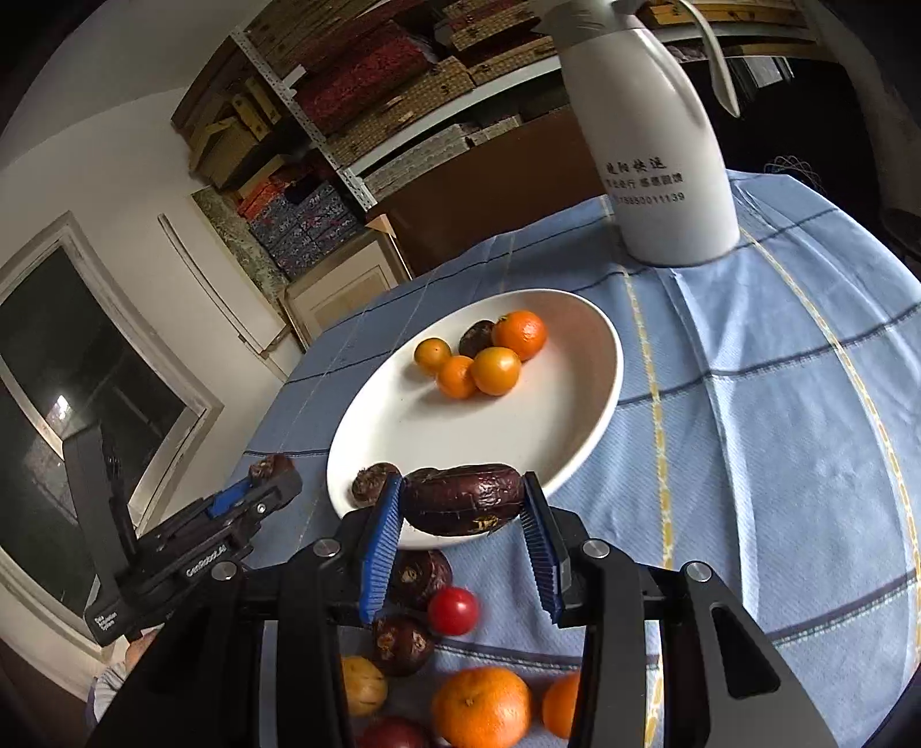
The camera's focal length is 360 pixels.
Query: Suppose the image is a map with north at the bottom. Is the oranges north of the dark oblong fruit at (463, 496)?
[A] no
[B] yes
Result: [A]
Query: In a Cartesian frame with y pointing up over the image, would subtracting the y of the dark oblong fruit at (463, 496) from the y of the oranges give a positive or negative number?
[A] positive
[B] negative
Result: [A]
